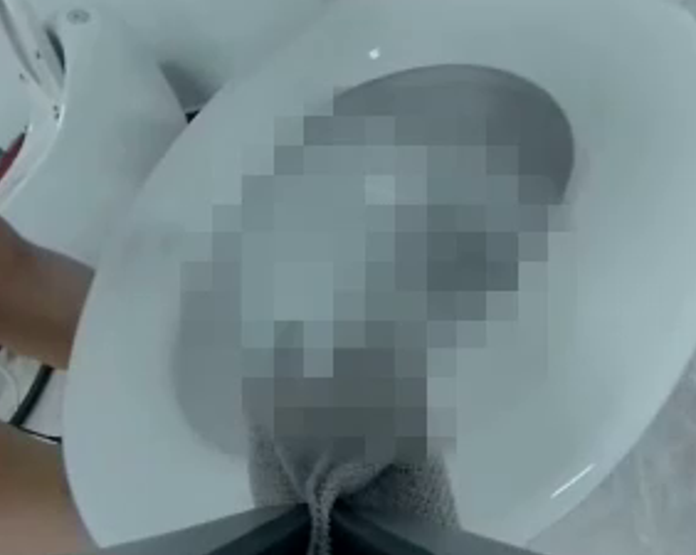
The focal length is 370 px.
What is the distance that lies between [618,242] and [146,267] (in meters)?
0.259

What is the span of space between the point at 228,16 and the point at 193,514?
41.96 inches

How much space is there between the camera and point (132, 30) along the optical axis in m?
0.754

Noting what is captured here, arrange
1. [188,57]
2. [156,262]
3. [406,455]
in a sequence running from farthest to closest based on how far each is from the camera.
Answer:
[188,57]
[156,262]
[406,455]

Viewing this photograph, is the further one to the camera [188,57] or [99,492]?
[188,57]

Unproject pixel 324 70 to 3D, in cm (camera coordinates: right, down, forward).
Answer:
(-1.8, -17.6, 30.0)

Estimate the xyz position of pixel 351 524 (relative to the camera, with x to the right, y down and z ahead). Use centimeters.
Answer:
(0.2, 6.4, 8.4)

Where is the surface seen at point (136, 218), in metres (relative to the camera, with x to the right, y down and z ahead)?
(-0.149, -0.045, 0.244)

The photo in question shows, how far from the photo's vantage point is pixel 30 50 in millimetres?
651

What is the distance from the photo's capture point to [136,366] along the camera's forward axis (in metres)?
0.187

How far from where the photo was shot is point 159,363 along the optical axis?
19.1 cm

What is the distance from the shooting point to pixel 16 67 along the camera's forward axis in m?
0.760

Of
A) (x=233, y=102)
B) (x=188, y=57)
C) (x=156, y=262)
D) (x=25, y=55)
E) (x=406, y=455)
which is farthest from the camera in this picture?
(x=188, y=57)

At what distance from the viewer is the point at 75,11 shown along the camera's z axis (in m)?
0.632

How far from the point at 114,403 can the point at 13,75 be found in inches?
48.25

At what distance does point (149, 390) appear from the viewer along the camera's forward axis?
17.8cm

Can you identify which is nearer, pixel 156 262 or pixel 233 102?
pixel 156 262

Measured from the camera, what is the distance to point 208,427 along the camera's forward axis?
16.4 cm

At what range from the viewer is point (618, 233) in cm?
14.1

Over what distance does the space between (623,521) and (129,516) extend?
535 mm

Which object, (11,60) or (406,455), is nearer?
(406,455)

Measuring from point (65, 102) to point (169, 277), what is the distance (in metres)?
0.745

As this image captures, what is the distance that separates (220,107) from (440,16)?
0.194 metres
